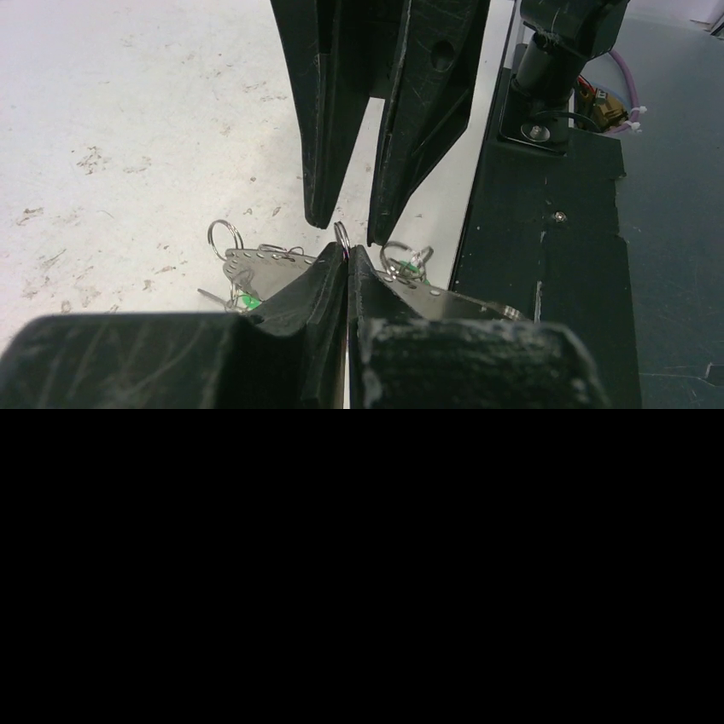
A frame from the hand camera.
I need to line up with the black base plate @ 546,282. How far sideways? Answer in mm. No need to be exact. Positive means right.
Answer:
152
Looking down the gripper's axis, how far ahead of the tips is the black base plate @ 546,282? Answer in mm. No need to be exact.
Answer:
59
